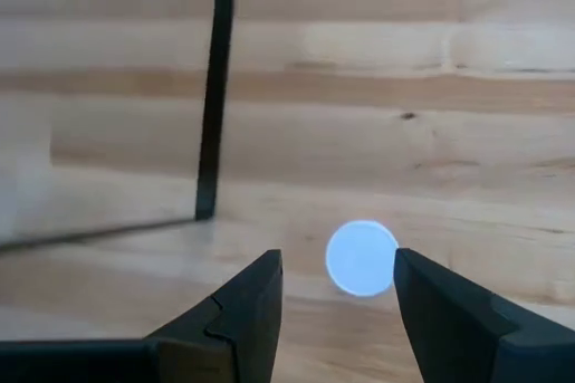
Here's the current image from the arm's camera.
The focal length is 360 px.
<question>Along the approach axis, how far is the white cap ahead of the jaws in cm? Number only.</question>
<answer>1.8</answer>
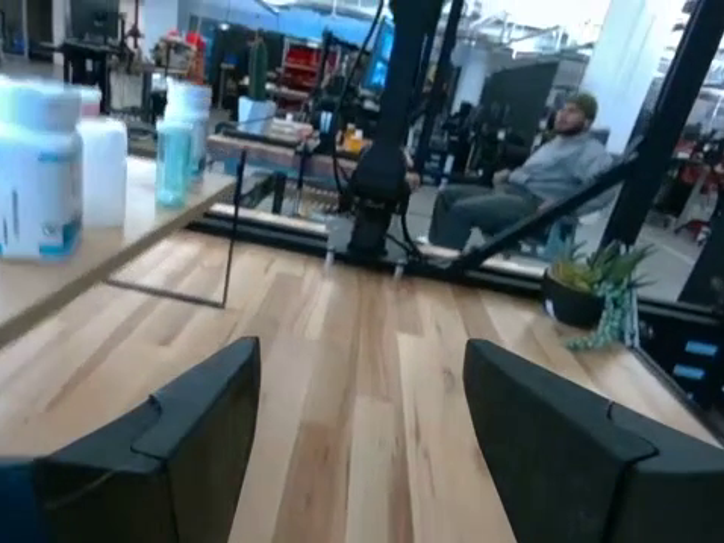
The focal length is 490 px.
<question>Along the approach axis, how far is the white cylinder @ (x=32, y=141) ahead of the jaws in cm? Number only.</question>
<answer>13.0</answer>
